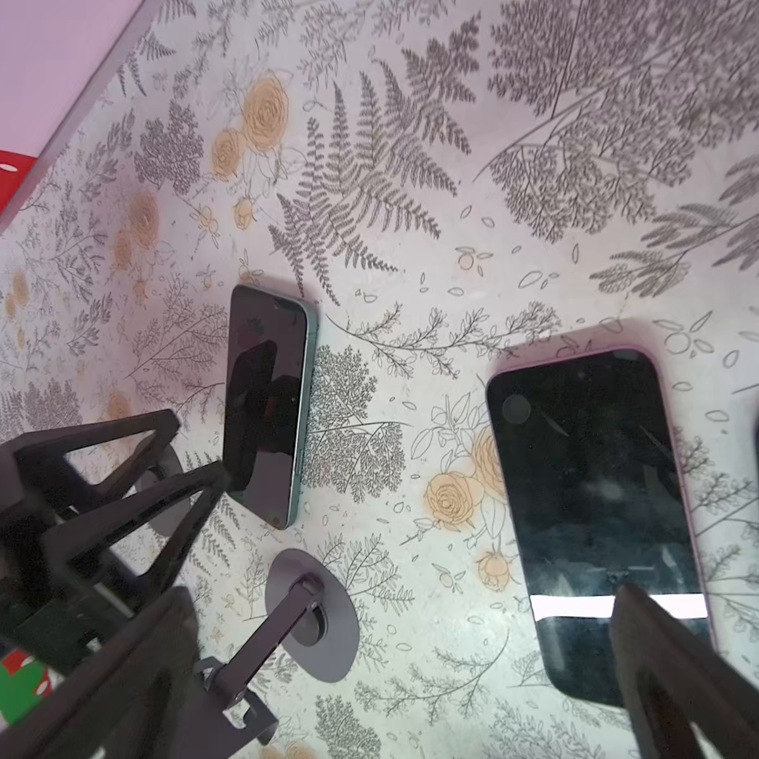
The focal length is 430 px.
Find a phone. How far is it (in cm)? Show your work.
Location: (273, 322)
Edges: (256, 514), (275, 295)
Size in the image = √((275 - 256)² + (514 - 295)²) = 220 px
True size ≈ 14.7 cm
Depth = focal length · true size / size in the image = 430 · 14.7 / 220 = 28.7 cm
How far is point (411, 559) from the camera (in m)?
0.246
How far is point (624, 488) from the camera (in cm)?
17.5
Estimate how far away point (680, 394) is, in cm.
16.9
